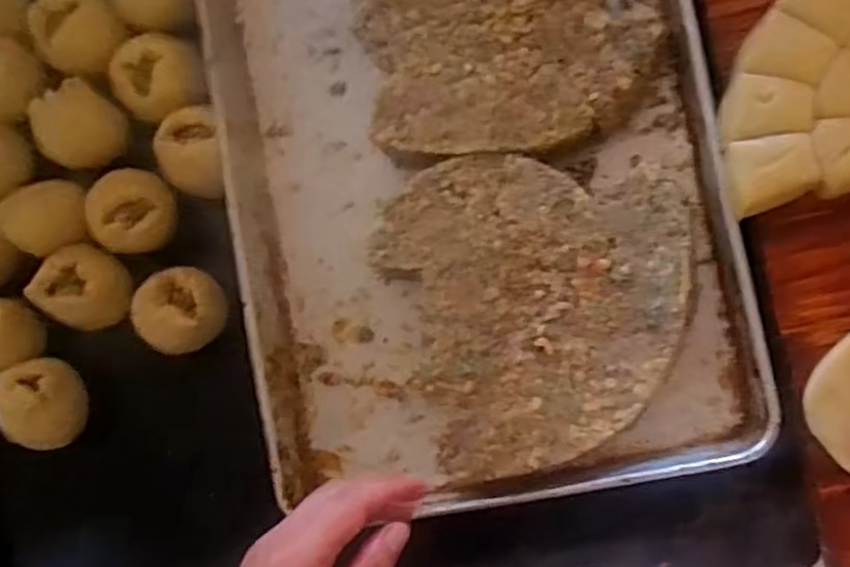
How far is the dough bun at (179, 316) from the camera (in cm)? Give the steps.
Edges: (129, 311), (229, 311)
Physical size ≈ 8.7 cm
Size in pixels = 229 - 129 = 100 px
Focal length ≈ 720 px
Distance = focal length × physical size / size in pixels = 720 × 8.7 / 100 = 62.6 cm
